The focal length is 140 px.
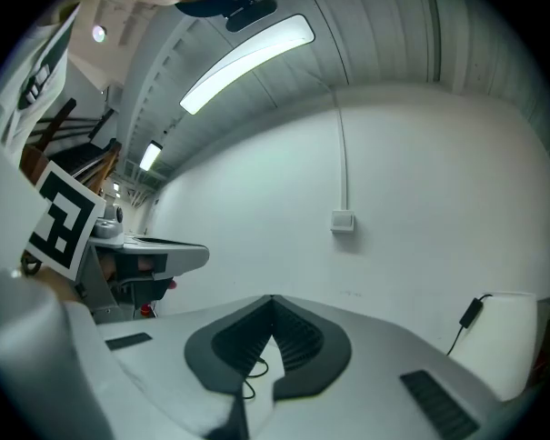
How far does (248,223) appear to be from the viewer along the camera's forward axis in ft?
2.66

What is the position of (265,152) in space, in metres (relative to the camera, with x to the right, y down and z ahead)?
(-0.075, -0.524, 1.005)

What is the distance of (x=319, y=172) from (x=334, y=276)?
1.675ft

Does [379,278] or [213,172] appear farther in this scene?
[213,172]

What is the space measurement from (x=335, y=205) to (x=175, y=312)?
59.51 inches

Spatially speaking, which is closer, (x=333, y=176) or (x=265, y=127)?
(x=333, y=176)

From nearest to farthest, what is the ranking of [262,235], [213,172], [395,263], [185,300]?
[395,263]
[262,235]
[185,300]
[213,172]

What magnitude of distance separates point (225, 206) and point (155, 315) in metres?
1.69

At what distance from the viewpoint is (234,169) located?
1.15 m

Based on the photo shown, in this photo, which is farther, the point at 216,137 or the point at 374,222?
the point at 216,137

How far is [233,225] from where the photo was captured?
0.88m

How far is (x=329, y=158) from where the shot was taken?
68.4cm

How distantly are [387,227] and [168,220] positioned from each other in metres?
2.31

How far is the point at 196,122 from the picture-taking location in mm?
1515

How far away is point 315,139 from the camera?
78.6cm

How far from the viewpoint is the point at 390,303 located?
34.3cm

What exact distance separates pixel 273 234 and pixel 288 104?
1328 millimetres

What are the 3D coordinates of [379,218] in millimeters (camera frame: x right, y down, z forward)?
(410, -9, 468)

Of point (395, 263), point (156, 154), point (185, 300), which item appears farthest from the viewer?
point (156, 154)

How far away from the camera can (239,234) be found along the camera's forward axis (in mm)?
820

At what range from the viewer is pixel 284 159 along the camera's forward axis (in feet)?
2.83

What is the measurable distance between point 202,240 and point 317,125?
3.968 feet

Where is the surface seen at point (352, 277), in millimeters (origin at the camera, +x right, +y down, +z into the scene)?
(286, 210, 446)
